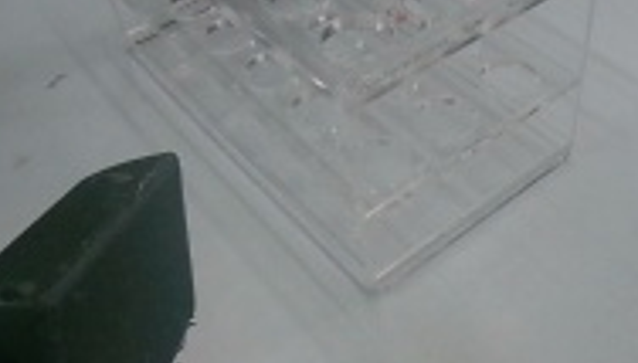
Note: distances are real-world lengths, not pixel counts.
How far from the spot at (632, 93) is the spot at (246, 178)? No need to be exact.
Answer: 13cm
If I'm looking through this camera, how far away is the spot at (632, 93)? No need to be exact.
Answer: 24cm
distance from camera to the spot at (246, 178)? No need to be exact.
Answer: 24cm
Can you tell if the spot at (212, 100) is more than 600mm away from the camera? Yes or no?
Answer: no
